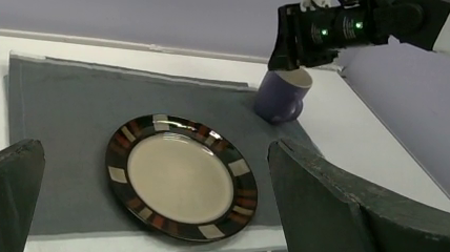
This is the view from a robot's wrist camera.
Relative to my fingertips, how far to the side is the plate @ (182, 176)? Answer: right 2.1 cm
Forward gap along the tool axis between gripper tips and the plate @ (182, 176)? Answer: 19.8 cm
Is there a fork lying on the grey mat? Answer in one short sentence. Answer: No, there is no fork on the mat.
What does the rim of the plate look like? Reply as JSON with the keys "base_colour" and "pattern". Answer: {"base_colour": "black", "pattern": "cream and reddish-brown blocks"}
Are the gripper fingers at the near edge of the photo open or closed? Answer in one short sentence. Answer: The gripper is open, with its two fingers spread wide apart.
